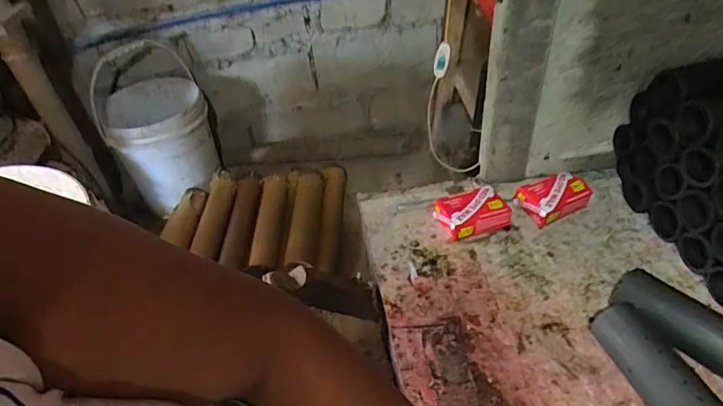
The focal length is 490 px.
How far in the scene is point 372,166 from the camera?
1.790 metres

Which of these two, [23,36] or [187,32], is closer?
[23,36]

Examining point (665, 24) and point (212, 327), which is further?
point (665, 24)

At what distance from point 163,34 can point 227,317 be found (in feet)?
4.033

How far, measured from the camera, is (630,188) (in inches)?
29.11

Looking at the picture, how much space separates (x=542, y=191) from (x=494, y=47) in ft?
0.738

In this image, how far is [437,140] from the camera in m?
1.623

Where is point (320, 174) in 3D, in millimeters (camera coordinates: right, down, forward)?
(-125, -88, 1496)

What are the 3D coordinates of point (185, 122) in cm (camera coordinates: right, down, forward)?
(-45.7, -20.8, 127.1)

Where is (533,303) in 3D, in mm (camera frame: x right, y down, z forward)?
(212, 124, 603)

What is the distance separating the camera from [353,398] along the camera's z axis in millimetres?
356

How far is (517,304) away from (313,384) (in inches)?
13.35

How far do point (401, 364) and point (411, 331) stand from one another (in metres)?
0.045

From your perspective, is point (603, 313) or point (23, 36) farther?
point (23, 36)

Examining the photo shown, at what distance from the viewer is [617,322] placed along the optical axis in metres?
0.533

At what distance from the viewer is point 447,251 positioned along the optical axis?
66.6 cm

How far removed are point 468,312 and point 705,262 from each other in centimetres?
30.4

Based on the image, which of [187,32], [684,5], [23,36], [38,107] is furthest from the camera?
[187,32]

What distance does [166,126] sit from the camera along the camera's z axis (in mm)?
1284

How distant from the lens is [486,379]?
0.532 m

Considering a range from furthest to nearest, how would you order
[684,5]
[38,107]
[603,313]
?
[38,107]
[684,5]
[603,313]

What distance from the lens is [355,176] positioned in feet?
5.764

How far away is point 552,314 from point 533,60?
0.318 meters
